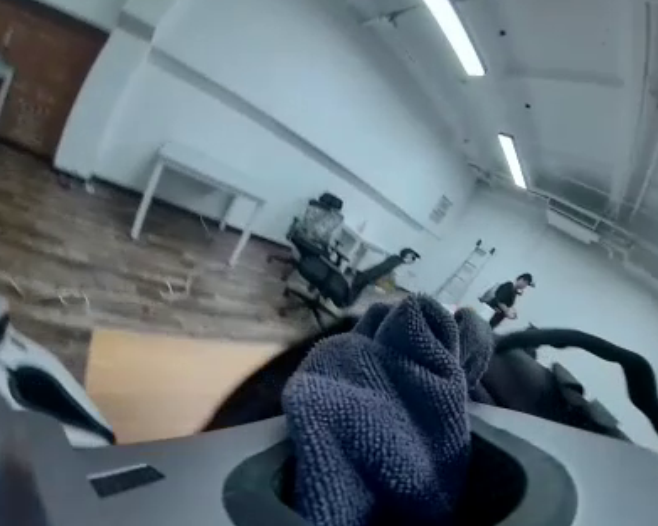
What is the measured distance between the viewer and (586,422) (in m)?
0.08

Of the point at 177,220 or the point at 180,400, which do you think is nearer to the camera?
the point at 180,400

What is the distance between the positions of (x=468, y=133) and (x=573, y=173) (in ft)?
6.00

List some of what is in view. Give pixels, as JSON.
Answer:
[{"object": "cloth", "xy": [376, 410]}]

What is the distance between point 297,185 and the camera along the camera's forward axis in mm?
3375

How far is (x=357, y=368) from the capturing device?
7.3 centimetres

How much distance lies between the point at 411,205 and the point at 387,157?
3.454ft

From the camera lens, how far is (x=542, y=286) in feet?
10.51

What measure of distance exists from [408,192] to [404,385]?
4388mm

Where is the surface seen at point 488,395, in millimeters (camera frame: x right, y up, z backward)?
(80, -71, -105)

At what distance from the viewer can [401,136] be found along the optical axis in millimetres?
3474

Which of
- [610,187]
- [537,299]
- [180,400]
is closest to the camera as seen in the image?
[180,400]

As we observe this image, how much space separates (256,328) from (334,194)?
2.31 meters

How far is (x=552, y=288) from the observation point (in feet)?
10.04

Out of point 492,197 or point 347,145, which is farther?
point 492,197

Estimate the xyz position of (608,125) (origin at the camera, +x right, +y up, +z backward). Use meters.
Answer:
(2.812, 1.587, -1.470)

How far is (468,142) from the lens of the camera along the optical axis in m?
3.73

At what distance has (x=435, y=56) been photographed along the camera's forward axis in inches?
97.63
